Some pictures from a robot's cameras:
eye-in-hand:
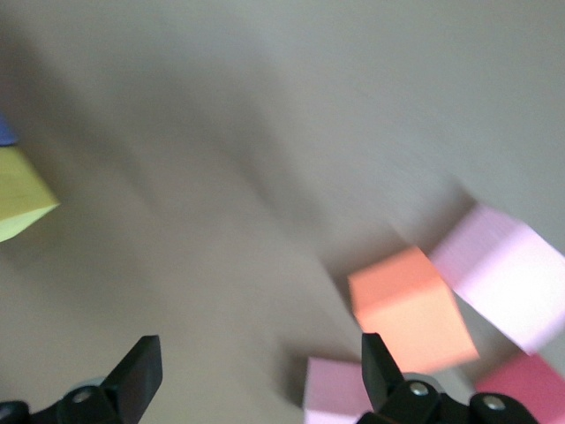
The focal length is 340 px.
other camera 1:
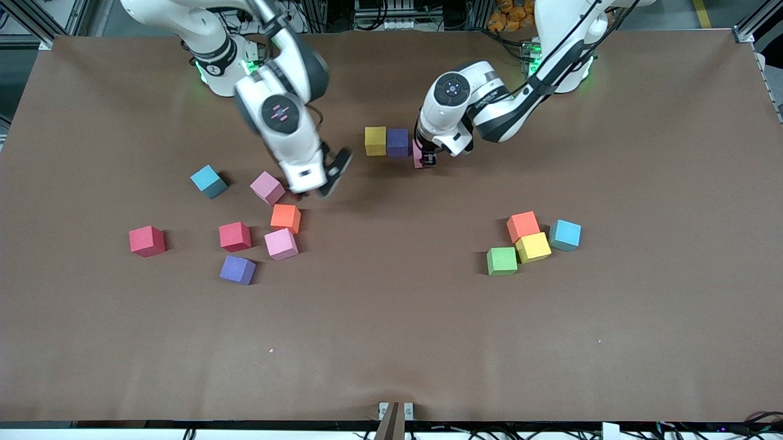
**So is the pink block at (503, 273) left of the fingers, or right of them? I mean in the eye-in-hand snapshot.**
right

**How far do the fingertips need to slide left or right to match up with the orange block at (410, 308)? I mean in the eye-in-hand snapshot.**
right by 9.4 cm

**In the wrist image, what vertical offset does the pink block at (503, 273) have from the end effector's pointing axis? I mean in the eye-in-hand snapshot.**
up by 1.6 cm

